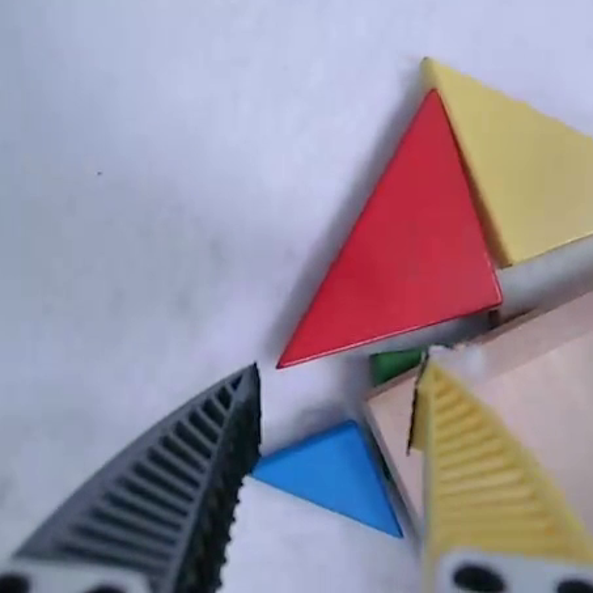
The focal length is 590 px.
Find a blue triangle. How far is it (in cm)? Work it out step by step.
Position in the image: (334, 473)
Opposite edges: (325, 508), (359, 425)
Span in the image = sqrt((359 - 325)**2 + (508 - 425)**2) = 90 px
Real span ~ 2.3 cm
Distance from the camera = focal length * real span / span in the image = 590 * 2.3 / 90 = 15.1 cm
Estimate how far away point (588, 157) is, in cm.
17.9
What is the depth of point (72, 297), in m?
0.17
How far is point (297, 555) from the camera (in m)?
0.16
